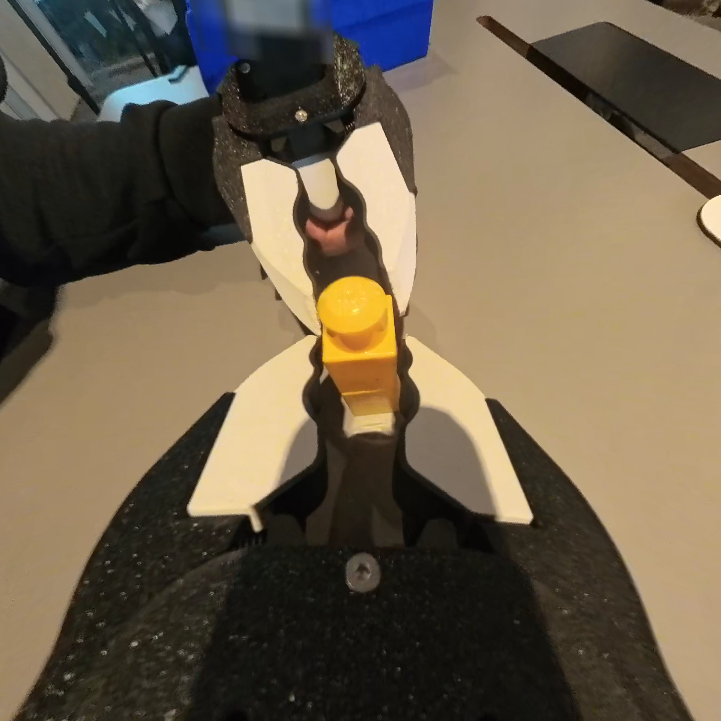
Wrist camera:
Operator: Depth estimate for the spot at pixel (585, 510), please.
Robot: 0.062 meters
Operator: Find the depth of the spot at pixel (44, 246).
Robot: 0.257 meters
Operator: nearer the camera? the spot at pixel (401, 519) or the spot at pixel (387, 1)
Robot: the spot at pixel (401, 519)
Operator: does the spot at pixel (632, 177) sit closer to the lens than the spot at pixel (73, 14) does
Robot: yes
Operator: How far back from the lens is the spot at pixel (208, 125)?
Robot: 0.227 meters
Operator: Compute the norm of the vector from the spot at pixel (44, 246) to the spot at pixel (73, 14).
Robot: 4.625 meters
